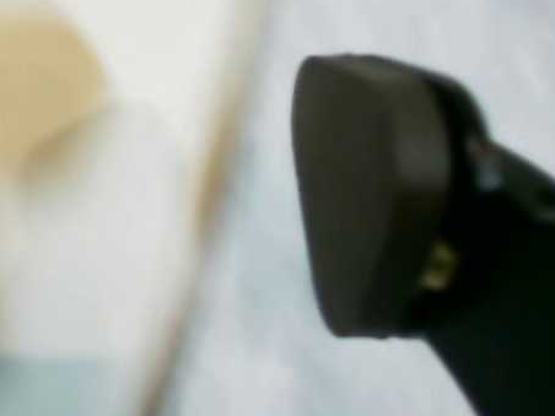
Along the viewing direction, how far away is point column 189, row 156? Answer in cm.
That's 15.5 centimetres.

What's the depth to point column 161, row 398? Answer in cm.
Roughly 15.2 centimetres from the viewpoint.

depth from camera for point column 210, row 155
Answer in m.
Its depth is about 0.157 metres.

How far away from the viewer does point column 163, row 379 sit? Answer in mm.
152 millimetres, roughly.

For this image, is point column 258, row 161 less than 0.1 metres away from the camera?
no

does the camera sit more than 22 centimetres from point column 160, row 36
no

